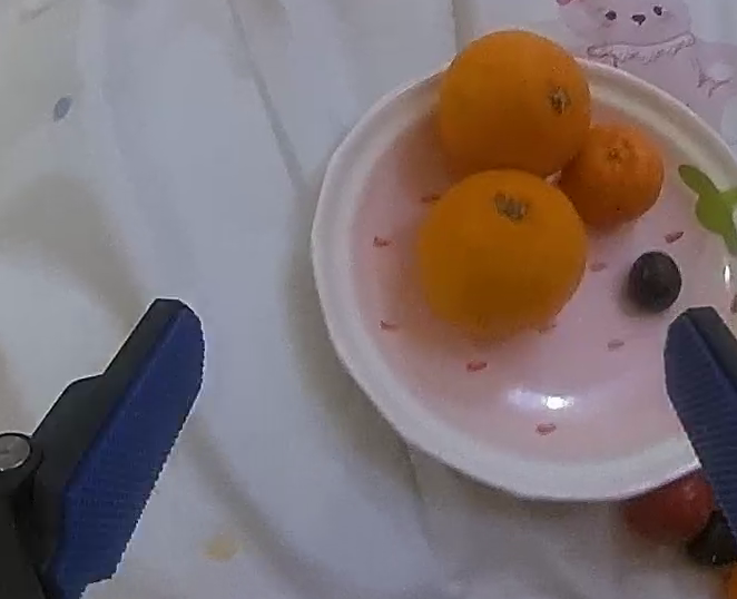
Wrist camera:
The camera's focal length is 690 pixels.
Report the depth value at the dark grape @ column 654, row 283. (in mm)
266

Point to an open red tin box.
Not found

